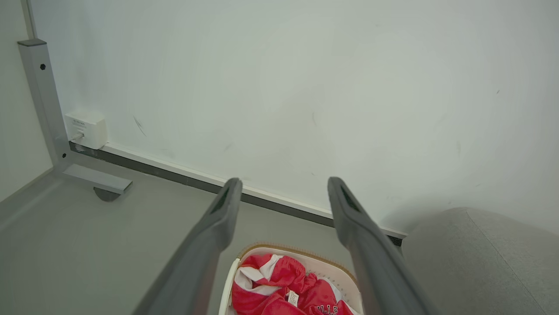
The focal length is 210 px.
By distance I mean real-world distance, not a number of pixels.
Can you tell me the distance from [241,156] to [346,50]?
400mm

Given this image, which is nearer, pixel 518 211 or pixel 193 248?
pixel 193 248

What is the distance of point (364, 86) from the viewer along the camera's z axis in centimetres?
52.5

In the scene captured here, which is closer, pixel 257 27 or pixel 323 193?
pixel 257 27

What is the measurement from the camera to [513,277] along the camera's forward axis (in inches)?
15.64

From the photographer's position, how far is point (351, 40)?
472 mm

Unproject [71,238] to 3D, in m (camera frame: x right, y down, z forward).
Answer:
(-0.496, 0.169, 0.485)

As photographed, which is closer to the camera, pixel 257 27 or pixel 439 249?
pixel 257 27

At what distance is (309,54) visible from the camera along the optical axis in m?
0.492

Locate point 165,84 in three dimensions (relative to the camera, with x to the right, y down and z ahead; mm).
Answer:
(-300, -217, 550)

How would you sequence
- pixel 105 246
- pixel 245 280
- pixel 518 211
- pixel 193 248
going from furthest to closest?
pixel 518 211, pixel 105 246, pixel 245 280, pixel 193 248

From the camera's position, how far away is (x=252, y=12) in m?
0.453

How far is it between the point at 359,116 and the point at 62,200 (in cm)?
82.5

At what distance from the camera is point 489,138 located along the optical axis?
574mm

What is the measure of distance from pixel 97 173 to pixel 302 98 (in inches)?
22.92

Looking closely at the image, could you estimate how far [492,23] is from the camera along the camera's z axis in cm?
42.9

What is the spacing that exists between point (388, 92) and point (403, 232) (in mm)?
556

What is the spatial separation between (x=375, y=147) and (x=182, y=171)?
1.974ft

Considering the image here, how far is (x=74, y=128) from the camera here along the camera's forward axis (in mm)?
582

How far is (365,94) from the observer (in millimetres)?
534

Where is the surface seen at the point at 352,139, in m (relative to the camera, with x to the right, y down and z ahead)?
(0.205, -0.078, 0.605)

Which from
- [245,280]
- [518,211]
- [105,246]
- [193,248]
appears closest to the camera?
[193,248]

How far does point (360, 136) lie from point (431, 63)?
0.230m
